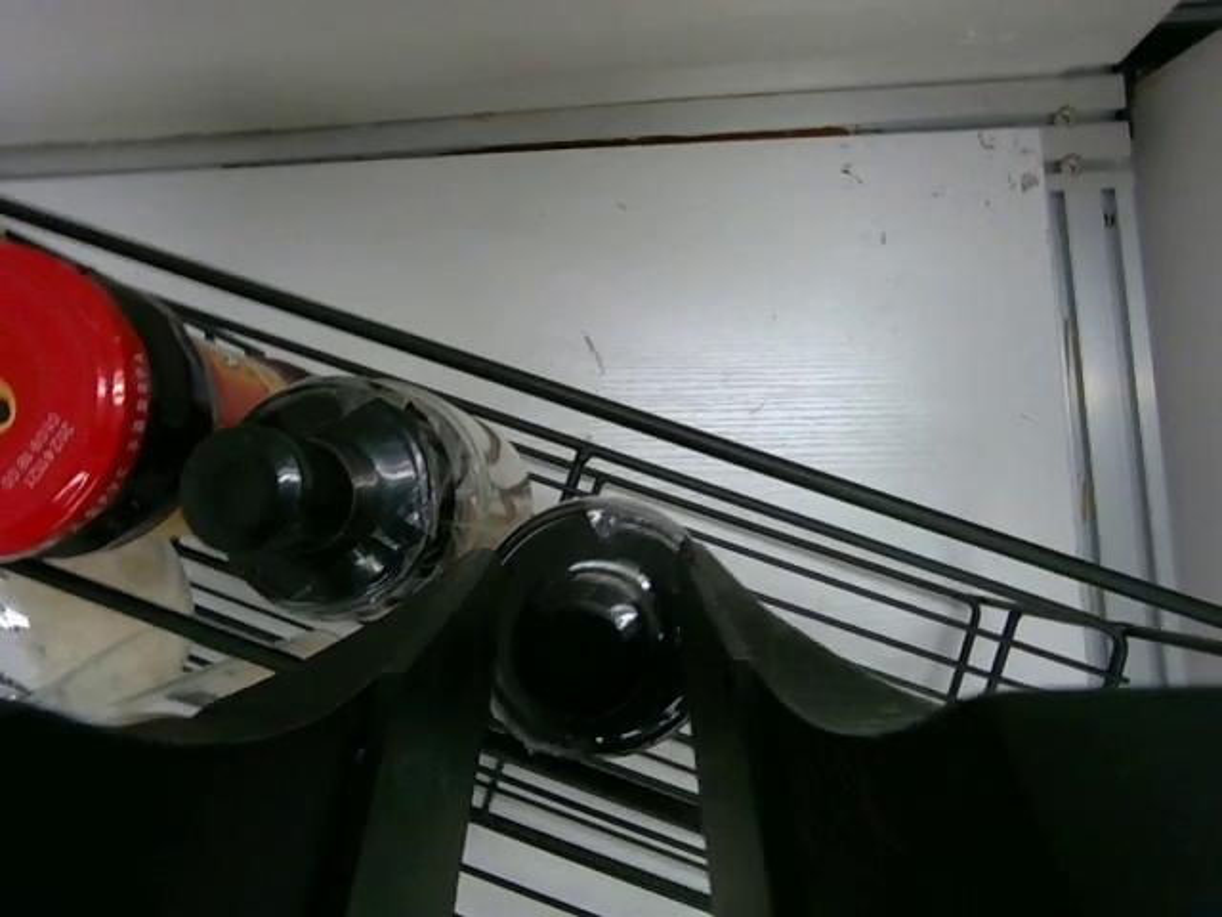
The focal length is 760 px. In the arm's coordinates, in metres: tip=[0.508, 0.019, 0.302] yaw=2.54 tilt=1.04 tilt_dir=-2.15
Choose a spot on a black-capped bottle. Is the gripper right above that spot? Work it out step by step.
Black-capped bottle: at (316, 501)
Going straight down, the gripper lands at: (588, 561)
Gap right in the picture: about -0.053 m
Gap up in the picture: about 0.012 m
Picture right, in the arm's axes = (cos(yaw), sin(yaw)) = (cos(2.54), sin(2.54)) = (-0.824, 0.566)
Picture up, in the arm's axes = (-sin(yaw), cos(yaw)) = (-0.566, -0.824)
Move = gap right * picture right + gap up * picture up = -0.053 * (-0.824, 0.566) + 0.012 * (-0.566, -0.824) = (0.037, -0.040) m
Target = tip + move = (0.508, 0.019) + (0.037, -0.040) = (0.545, -0.021) m
Length of the move = sqrt(0.037^2 + (-0.040)^2) = 0.054 m
Lined up (within 0.02 m)? 0.054 >= 0.02, so no
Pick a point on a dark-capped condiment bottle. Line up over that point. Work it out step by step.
Dark-capped condiment bottle: at (589, 629)
Going straight down, the gripper lands at: (588, 561)
Gap right in the picture: about 0.001 m
Gap up in the picture: about -0.012 m
Picture right, in the arm's axes = (cos(yaw), sin(yaw)) = (cos(2.54), sin(2.54)) = (-0.824, 0.566)
Picture up, in the arm's axes = (-sin(yaw), cos(yaw)) = (-0.566, -0.824)
Move = gap right * picture right + gap up * picture up = 0.001 * (-0.824, 0.566) + (-0.012) * (-0.566, -0.824) = (0.006, 0.010) m
Target = tip + move = (0.508, 0.019) + (0.006, 0.010) = (0.514, 0.029) m
Length of the move = sqrt(0.006^2 + 0.010^2) = 0.012 m
Lined up already (within 0.02 m)? 0.012 < 0.02, so yes
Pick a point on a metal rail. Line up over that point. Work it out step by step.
Metal rail: at (1081, 383)
Going straight down, the gripper lands at: (588, 561)
Gap right in the picture: about 0.258 m
Gap up in the picture: about 0.106 m
Picture right, in the arm's axes = (cos(yaw), sin(yaw)) = (cos(2.54), sin(2.54)) = (-0.824, 0.566)
Picture up, in the arm's axes = (-sin(yaw), cos(yaw)) = (-0.566, -0.824)
Move = gap right * picture right + gap up * picture up = 0.258 * (-0.824, 0.566) + 0.106 * (-0.566, -0.824) = (-0.273, 0.059) m
Target = tip + move = (0.508, 0.019) + (-0.273, 0.059) = (0.235, 0.078) m
Length of the move = sqrt((-0.273)^2 + 0.059^2) = 0.279 m
Lined up already (within 0.02 m)? 0.279 >= 0.02, so no
